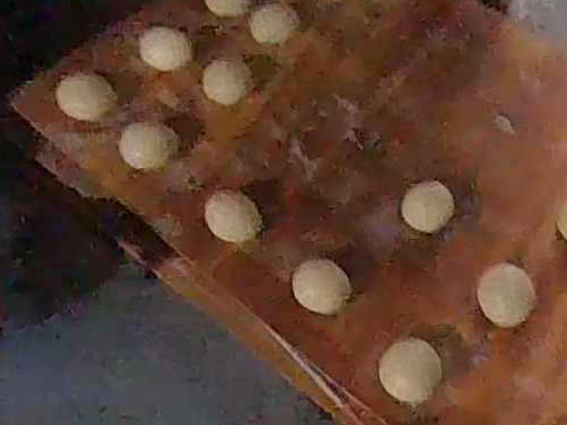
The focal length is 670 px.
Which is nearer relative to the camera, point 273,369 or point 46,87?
point 273,369

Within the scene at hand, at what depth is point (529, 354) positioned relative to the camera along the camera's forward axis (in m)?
0.497

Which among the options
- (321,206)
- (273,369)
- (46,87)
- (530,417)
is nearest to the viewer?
(530,417)

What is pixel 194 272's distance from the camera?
57.4 centimetres

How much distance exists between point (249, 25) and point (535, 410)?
46.2 centimetres

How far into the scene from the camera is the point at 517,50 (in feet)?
2.299

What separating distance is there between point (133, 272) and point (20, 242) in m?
0.096

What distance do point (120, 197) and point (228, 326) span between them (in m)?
0.155

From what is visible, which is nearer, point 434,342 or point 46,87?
point 434,342

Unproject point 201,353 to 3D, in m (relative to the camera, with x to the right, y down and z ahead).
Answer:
(-0.064, 0.112, 0.540)

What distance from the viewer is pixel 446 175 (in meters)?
0.598

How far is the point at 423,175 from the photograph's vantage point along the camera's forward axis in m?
0.601

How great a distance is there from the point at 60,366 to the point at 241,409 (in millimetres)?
154

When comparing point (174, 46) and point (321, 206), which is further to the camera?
point (174, 46)

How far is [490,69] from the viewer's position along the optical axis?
0.666 meters

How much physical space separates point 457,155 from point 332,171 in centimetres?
11.7

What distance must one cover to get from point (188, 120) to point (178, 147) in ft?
0.107

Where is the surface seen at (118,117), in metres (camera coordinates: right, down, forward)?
(-0.151, -0.088, 0.648)

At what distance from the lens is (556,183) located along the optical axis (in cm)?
58.9

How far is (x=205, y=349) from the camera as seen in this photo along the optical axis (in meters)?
0.541

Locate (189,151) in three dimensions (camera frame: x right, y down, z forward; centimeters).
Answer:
(-8.5, -5.5, 62.8)

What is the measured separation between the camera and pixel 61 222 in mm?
601

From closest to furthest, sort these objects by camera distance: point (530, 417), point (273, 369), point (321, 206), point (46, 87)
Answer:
1. point (530, 417)
2. point (273, 369)
3. point (321, 206)
4. point (46, 87)
